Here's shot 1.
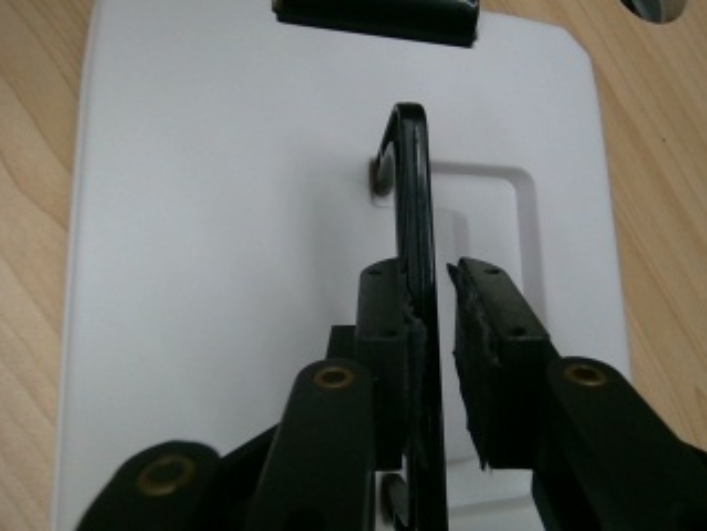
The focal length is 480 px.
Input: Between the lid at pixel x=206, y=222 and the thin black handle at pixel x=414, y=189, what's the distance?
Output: 2.9 inches
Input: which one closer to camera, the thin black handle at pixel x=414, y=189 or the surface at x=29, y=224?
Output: the thin black handle at pixel x=414, y=189
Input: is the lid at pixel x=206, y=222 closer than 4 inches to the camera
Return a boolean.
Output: false
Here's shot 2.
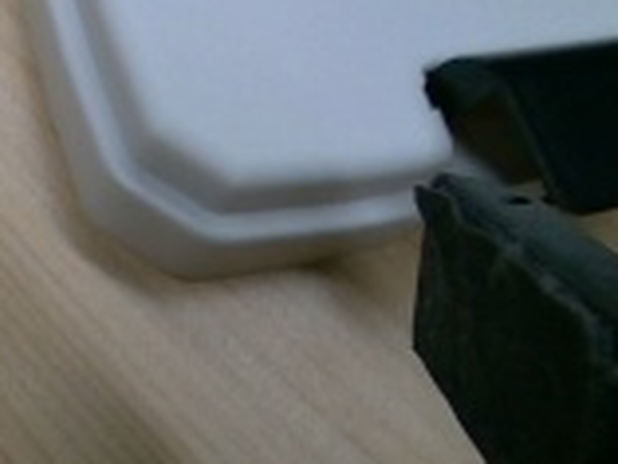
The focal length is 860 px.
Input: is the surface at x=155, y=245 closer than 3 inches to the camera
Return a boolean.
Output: false
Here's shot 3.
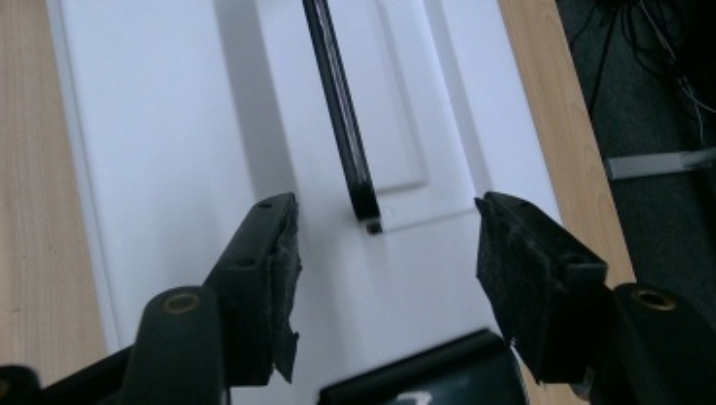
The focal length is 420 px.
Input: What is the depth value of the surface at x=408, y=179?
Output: 6.6 inches
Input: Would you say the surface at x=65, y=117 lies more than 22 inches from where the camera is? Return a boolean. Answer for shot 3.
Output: false
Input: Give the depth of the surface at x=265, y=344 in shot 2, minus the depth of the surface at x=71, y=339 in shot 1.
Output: 1.1 inches
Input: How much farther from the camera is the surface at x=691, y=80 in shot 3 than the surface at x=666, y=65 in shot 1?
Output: 49.4 inches
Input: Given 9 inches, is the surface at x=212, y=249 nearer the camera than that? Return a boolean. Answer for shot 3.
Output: true
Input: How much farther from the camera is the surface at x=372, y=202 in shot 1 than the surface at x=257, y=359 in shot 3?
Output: 3.3 inches
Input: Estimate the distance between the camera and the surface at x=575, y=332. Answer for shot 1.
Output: 6.5 inches
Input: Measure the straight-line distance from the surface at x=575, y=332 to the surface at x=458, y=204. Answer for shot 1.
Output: 2.4 inches
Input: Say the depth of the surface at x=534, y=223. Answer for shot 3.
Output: 3.3 inches
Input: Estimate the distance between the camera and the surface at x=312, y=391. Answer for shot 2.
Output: 6.4 inches
